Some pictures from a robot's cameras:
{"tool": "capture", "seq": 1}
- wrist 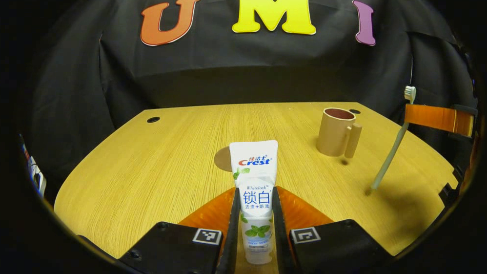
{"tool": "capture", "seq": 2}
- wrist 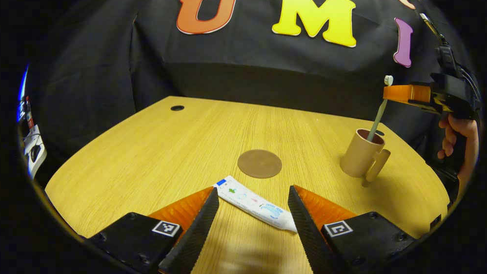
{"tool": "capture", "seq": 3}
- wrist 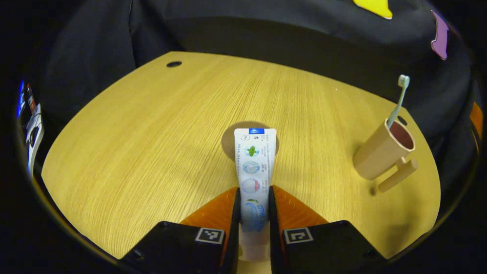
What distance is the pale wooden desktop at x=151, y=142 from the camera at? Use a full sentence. The distance from the camera to the pale wooden desktop at x=151, y=142 is 0.228 meters.
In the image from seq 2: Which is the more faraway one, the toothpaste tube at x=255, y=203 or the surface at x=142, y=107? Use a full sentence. Of the toothpaste tube at x=255, y=203 and the surface at x=142, y=107, the camera is farther from the surface at x=142, y=107.
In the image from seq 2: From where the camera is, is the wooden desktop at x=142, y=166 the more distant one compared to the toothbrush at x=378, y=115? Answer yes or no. Yes
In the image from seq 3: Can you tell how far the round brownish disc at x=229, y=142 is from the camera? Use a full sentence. The depth of the round brownish disc at x=229, y=142 is 0.238 meters.
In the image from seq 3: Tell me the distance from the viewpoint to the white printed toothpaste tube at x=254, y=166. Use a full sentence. The camera is separated from the white printed toothpaste tube at x=254, y=166 by 0.133 meters.
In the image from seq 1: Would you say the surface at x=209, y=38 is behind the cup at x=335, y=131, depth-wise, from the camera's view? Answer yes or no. Yes
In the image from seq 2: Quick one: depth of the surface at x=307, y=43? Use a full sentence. The distance between the lens and the surface at x=307, y=43 is 0.465 meters.
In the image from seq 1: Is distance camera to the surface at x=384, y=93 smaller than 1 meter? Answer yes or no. Yes
